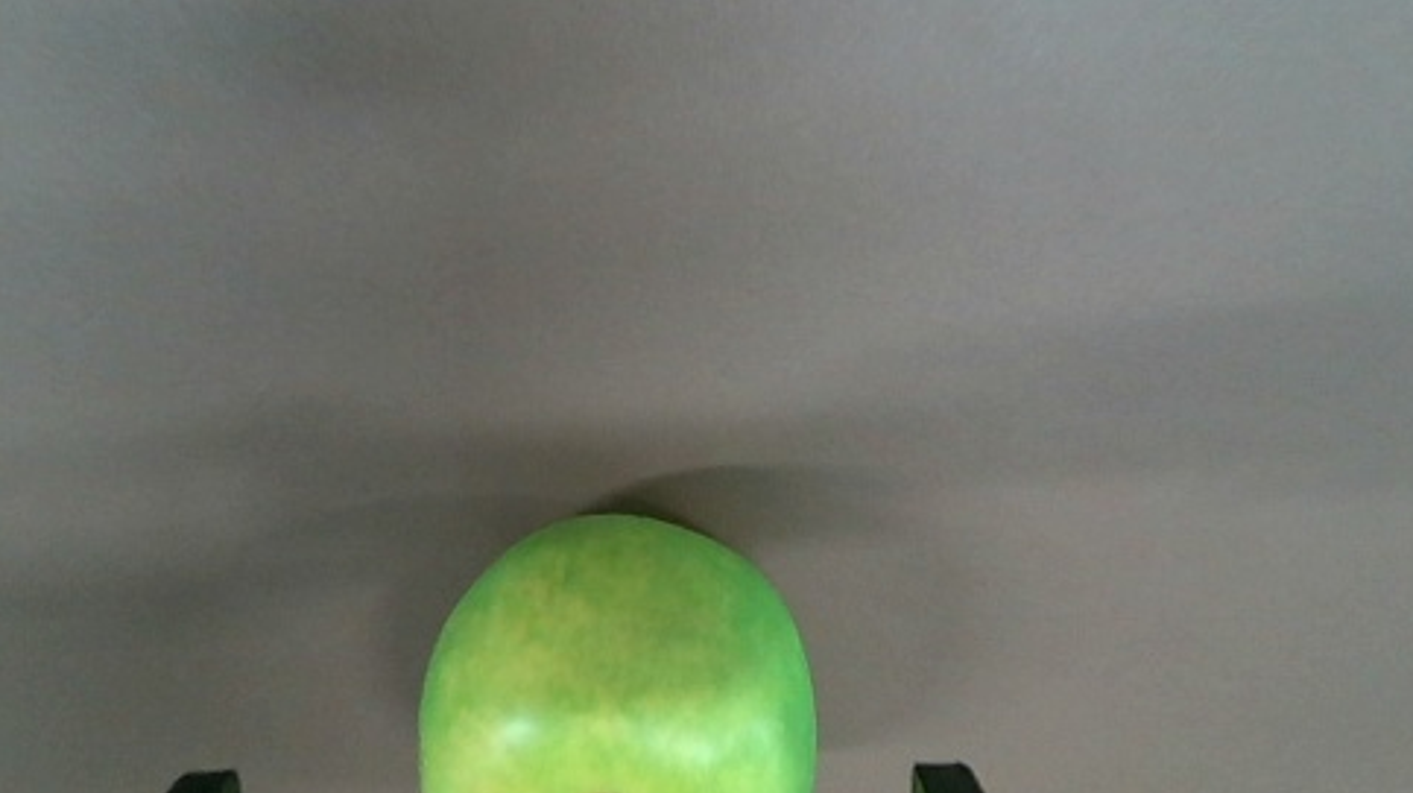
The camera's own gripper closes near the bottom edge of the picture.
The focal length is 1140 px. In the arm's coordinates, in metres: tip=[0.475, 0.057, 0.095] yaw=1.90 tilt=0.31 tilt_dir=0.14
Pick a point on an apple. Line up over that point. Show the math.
Apple: pixel (621, 721)
Where the gripper would land: (610, 570)
Gap right in the image ≈ 0.003 m
Gap up in the image ≈ -0.017 m
Image right, in the arm's axes = (cos(yaw), sin(yaw)) = (cos(1.90), sin(1.90)) = (-0.323, 0.946)
Image up, in the arm's axes = (-sin(yaw), cos(yaw)) = (-0.946, -0.323)
Move = gap right × image right + gap up × image up = 0.003 × (-0.323, 0.946) + (-0.017) × (-0.946, -0.323) = (0.015, 0.008) m
Target = tip + move = (0.475, 0.057) + (0.015, 0.008) = (0.490, 0.065) m
Distance to move = √(0.015² + 0.008²) = 0.017 m
Lined up already (within 0.02 m)? 0.017 < 0.02, so yes
